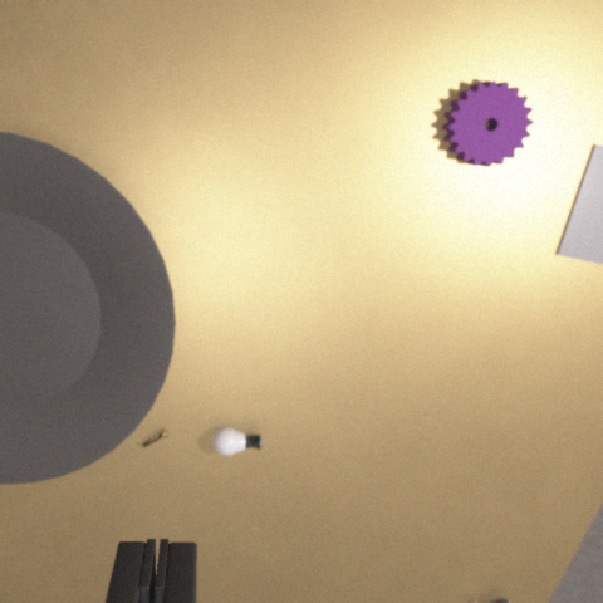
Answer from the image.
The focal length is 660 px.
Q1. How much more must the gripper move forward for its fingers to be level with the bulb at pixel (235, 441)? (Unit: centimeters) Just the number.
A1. 29.9

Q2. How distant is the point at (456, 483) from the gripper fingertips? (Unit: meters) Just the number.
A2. 0.400

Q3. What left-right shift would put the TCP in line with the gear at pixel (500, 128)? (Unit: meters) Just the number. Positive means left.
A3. -0.197

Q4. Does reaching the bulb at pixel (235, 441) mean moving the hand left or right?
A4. right

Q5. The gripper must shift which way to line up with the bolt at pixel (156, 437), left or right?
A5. left

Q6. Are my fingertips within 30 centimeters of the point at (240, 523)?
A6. nope

